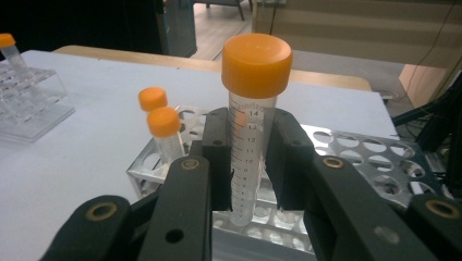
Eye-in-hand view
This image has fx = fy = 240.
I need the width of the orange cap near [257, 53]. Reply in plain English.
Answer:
Best guess: 1.8 cm.
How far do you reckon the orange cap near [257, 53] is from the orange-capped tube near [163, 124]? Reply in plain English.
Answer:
About 10.7 cm.
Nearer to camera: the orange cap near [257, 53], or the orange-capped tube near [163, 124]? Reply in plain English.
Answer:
The orange cap, by the look of it.
